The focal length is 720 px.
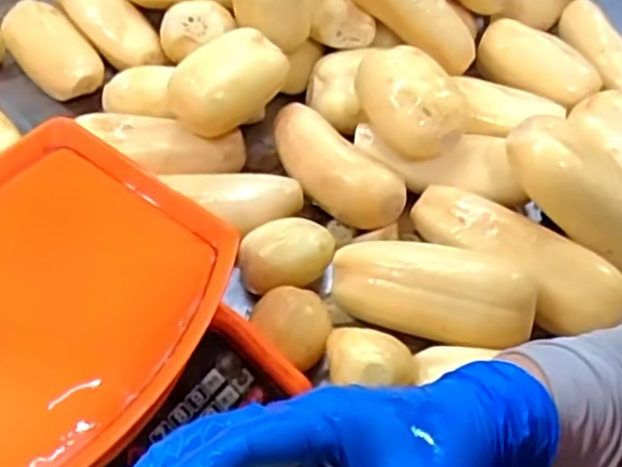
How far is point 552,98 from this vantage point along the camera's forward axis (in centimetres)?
74.6

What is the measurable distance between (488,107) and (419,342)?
0.256m

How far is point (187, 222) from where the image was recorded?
520mm

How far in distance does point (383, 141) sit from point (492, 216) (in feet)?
0.391

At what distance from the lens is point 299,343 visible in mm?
546

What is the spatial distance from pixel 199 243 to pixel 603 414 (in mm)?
297

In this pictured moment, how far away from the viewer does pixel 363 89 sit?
659mm

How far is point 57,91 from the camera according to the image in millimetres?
730

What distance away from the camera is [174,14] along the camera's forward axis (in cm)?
71.2

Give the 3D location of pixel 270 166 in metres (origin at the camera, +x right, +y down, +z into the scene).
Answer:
(-0.039, -0.065, 0.708)

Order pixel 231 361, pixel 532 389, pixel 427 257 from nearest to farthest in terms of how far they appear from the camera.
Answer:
1. pixel 532 389
2. pixel 231 361
3. pixel 427 257

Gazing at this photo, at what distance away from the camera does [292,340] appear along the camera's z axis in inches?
21.47

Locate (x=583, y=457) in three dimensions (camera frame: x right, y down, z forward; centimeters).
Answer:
(12.2, 10.1, 31.8)

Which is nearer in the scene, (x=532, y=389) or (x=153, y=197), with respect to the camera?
(x=532, y=389)

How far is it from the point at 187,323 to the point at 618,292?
1.142 ft

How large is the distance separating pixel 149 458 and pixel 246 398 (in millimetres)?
241

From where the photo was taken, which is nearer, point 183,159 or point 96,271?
point 96,271

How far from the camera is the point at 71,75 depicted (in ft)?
2.340

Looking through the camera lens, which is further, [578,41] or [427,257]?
[578,41]

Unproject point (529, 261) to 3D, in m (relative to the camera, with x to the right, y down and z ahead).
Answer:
(0.177, 0.023, 0.578)

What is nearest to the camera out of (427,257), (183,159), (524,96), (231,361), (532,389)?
(532,389)

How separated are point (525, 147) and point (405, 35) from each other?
198 millimetres

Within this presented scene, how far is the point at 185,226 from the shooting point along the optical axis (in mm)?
520
